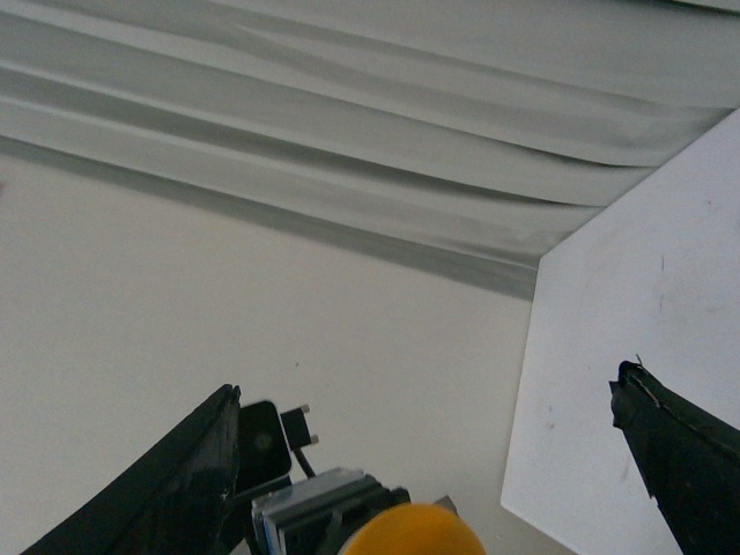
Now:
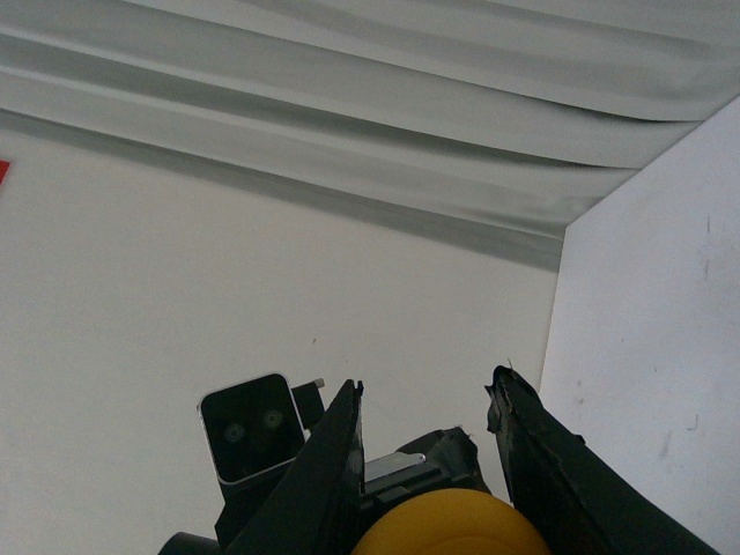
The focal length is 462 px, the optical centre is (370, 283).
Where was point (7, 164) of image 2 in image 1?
[2, 187]
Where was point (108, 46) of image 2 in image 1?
[109, 83]
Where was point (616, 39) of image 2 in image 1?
[578, 96]
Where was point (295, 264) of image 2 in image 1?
[281, 289]
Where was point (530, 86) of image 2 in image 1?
[503, 132]
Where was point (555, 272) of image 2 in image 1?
[529, 300]
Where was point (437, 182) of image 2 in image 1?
[418, 214]
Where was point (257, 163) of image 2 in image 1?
[246, 192]
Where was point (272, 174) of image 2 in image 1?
[260, 202]
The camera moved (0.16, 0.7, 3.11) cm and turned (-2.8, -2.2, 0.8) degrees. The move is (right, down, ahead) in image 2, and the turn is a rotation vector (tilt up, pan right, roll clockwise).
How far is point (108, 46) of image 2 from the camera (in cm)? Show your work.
Same point in image 1: (109, 83)
Lens distortion: small
Without the rotation = (109, 83) rotated by (2.8, 2.2, -0.8) degrees = (124, 64)
Disparity in y = 64 − 46 = 18 px
Pixels from centre = 64 − 283 = -219 px
Depth = (focal length × move down − pixels from centre × move ahead) / disparity = (462 × 0.7 − (-219) × 3.11) / 18 = (323.4 − (-681.09)) / 18 = 1004.49 / 18 = 55.8 cm
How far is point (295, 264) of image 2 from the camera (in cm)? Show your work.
Same point in image 1: (281, 289)
Lens distortion: small
Without the rotation = (281, 289) rotated by (2.8, 2.2, -0.8) degrees = (299, 268)
Disparity in x = 299 − 295 = 4 px, too small to triangulate
Estimated depth ≈ 82.0 cm
